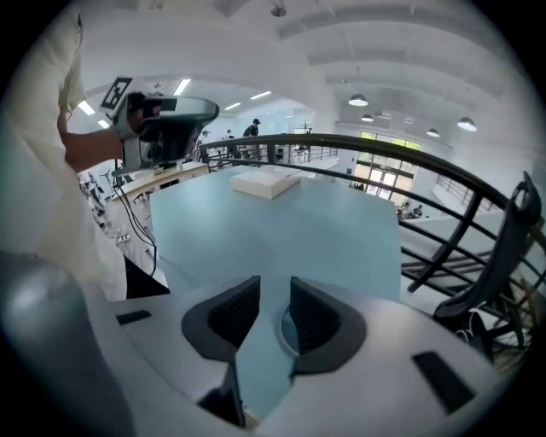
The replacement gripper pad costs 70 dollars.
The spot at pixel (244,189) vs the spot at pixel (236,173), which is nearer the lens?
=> It looks like the spot at pixel (244,189) is nearer.
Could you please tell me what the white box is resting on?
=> The light blue table
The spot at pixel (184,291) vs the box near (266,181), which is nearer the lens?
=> I'd say the spot at pixel (184,291).
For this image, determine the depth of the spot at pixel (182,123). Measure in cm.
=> I'd say 14.4 centimetres.
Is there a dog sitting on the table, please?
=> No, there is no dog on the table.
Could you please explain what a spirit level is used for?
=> A spirit level is used to check whether a surface is perfectly horizontal or vertical.
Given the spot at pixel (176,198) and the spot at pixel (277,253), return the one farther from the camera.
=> The spot at pixel (176,198) is the farther one.
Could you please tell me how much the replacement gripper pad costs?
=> 70 dollars
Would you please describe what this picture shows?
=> A wide-angle view past a gripper's black fingers shows a pale blue table with a white box on it, a person holding a device on the left, and a dark curved railing in a large white hall.
